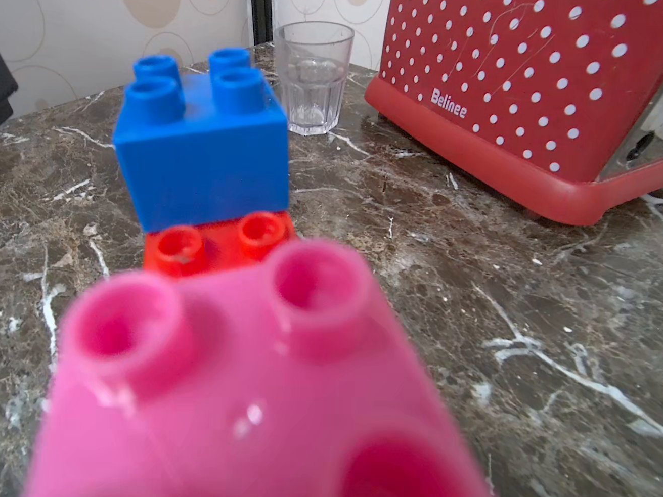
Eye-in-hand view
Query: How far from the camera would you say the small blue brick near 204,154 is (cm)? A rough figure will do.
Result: 6 centimetres
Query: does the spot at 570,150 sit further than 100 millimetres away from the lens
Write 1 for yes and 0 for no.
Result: 1
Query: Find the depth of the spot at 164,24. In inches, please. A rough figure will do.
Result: 22 inches
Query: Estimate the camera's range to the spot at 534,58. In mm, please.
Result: 272 millimetres
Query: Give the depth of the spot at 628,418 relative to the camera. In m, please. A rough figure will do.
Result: 0.20 metres
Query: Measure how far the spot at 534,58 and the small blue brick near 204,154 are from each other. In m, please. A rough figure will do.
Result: 0.29 metres
